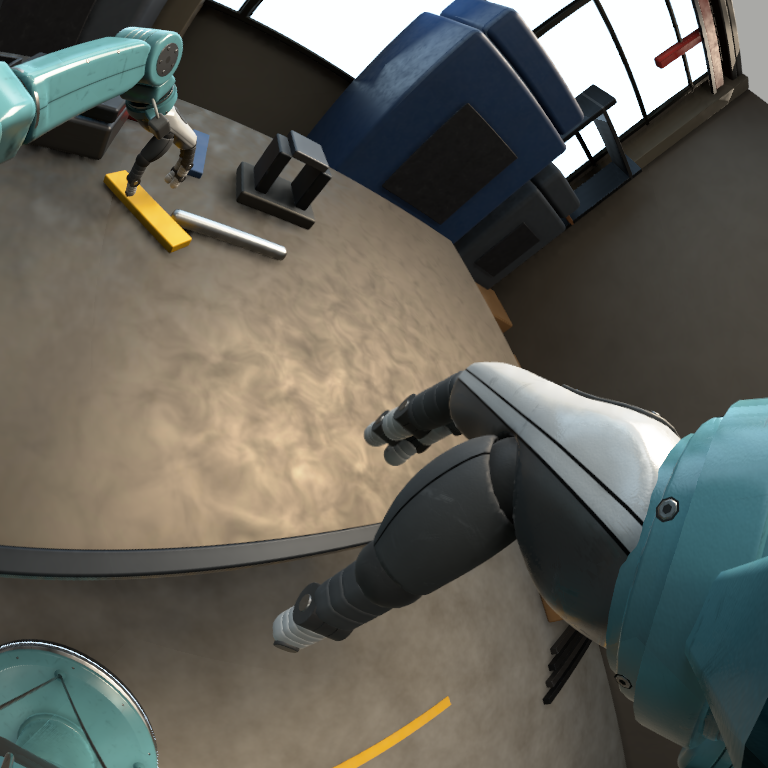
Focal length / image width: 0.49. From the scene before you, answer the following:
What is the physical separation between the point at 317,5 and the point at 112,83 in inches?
74.54

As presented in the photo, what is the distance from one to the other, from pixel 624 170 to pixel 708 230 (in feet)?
2.818

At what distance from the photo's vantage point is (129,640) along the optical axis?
2.240ft

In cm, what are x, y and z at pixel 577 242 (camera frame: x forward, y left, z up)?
(290.7, -175.1, 128.0)

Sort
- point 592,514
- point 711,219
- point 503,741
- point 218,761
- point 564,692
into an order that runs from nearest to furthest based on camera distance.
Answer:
point 592,514, point 218,761, point 503,741, point 564,692, point 711,219

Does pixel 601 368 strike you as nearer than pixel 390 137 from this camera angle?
No

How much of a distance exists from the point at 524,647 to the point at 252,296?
7.444 ft

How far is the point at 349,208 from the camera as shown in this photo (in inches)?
38.20

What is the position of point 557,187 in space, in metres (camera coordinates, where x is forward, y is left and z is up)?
(2.139, -1.195, 1.353)

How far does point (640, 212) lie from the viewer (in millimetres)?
2468

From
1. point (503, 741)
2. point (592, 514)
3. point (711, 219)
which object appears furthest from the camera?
point (711, 219)

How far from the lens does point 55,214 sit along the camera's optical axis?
33.7 centimetres

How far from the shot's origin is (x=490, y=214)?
2.336 metres

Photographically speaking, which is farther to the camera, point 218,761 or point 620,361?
point 620,361

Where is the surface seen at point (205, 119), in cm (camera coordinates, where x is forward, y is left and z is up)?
(71.9, 46.1, 68.3)

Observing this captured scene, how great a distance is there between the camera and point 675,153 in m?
2.171

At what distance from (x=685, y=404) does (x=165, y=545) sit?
10.131 feet

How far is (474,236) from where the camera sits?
2418 millimetres

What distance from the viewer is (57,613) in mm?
579

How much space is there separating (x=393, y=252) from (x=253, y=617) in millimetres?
1191

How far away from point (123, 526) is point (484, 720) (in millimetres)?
1917

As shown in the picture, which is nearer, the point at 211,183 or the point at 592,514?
the point at 592,514

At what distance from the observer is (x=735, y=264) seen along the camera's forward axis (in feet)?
6.144
